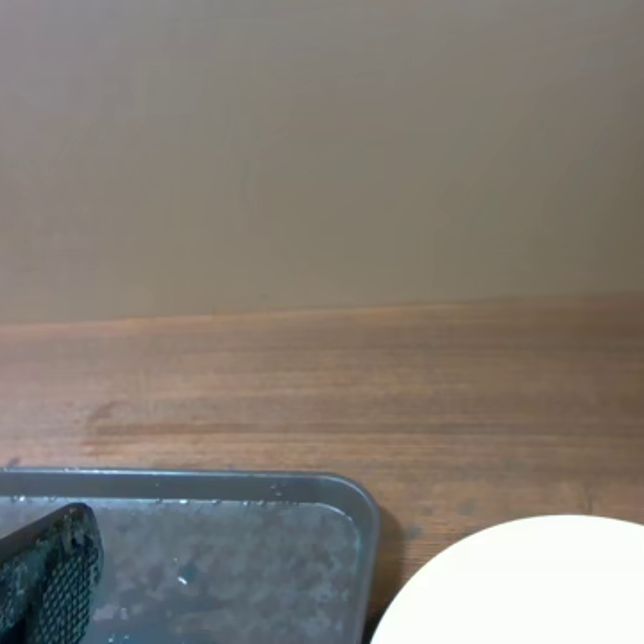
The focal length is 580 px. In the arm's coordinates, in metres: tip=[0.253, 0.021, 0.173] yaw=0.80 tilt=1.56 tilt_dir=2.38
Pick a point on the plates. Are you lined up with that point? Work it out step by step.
Plates: pixel (564, 582)
Spot straight below the gripper: below the picture
Gap right in the picture ≈ 0.072 m
Gap up in the picture ≈ 0.128 m
Picture right, in the arm's axes = (cos(yaw), sin(yaw)) = (cos(0.80), sin(0.80)) = (0.697, 0.717)
Picture up, in the arm's axes = (-sin(yaw), cos(yaw)) = (-0.717, 0.697)
Move = gap right · picture right + gap up · picture up = 0.072 · (0.697, 0.717) + 0.128 · (-0.717, 0.697) = (-0.042, 0.141) m
Goal = tip + move = (0.253, 0.021) + (-0.042, 0.141) = (0.211, 0.162) m
Length of the move = √((-0.042)² + 0.141²) = 0.147 m
Lined up (within 0.02 m)? 0.147 ≥ 0.02, so no
